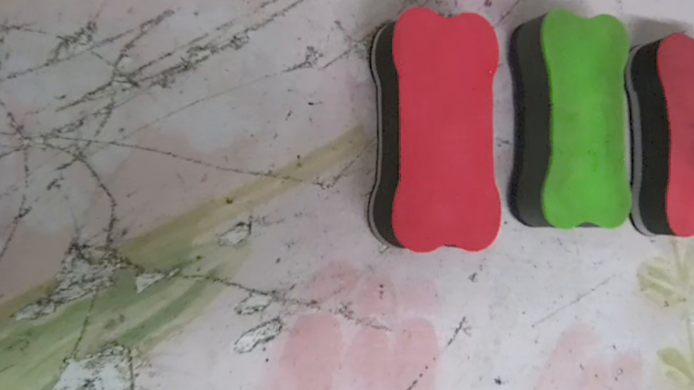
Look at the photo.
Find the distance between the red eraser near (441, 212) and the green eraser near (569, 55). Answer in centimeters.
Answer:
approx. 7.0 cm
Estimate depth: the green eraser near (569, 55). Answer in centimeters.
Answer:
approx. 21.2 cm
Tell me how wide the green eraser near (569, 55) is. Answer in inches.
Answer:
approx. 1.5 in
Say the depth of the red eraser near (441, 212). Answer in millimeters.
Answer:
approx. 192 mm
